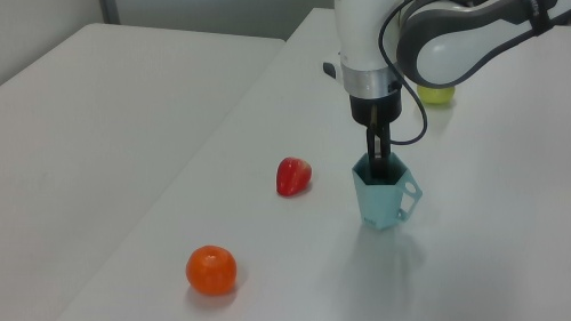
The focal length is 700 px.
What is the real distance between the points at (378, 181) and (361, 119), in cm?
13.4
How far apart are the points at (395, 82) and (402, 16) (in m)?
0.10
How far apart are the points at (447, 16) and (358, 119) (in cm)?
24.1
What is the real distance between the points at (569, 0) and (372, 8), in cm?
22.9
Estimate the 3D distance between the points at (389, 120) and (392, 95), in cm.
3.8
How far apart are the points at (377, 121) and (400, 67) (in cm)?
8.6
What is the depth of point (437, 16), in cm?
81.3
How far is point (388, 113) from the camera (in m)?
1.00
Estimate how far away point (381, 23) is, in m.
0.89
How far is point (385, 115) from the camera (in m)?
1.00
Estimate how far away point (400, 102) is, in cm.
100.5
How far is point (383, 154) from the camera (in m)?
1.02
